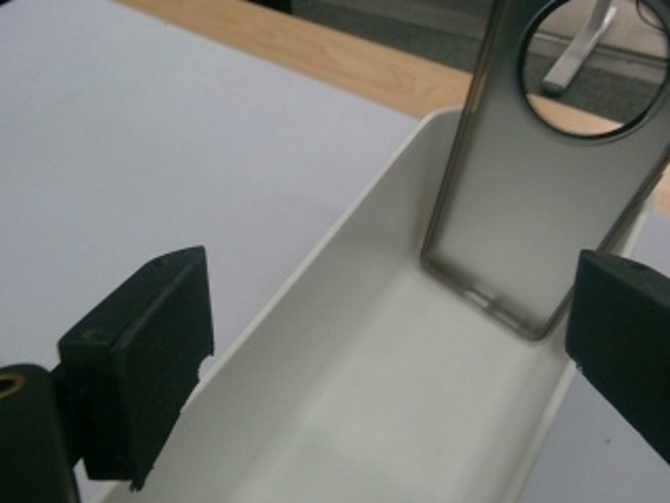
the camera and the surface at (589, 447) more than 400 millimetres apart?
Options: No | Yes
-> No
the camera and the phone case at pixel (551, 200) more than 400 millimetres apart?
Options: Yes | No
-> No
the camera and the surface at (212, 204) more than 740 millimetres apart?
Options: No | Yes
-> No
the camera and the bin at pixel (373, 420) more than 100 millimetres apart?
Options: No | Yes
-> Yes
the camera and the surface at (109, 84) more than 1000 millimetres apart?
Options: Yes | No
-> No
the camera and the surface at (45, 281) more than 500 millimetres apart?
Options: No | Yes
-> No
